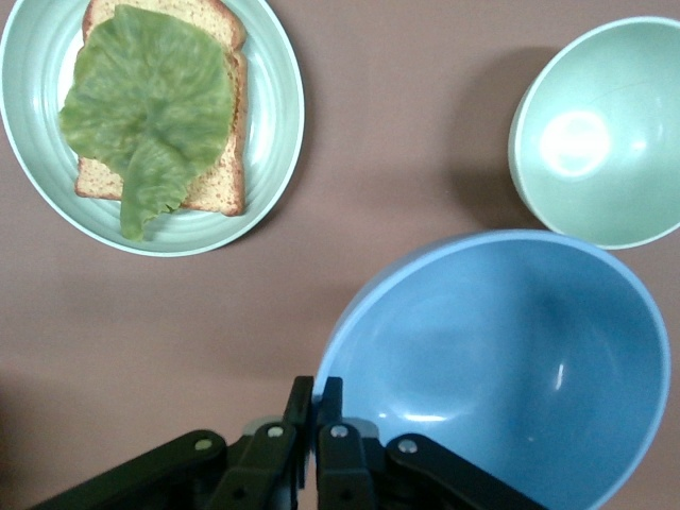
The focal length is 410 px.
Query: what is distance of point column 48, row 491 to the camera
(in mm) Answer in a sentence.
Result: The depth is 368 mm.
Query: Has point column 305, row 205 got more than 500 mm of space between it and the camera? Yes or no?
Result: no
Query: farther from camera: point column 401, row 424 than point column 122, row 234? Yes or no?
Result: no
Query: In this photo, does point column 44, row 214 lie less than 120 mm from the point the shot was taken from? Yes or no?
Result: no
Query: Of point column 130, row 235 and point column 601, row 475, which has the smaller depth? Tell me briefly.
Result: Looks like point column 601, row 475.
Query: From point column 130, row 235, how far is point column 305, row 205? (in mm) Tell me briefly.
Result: About 126 mm.
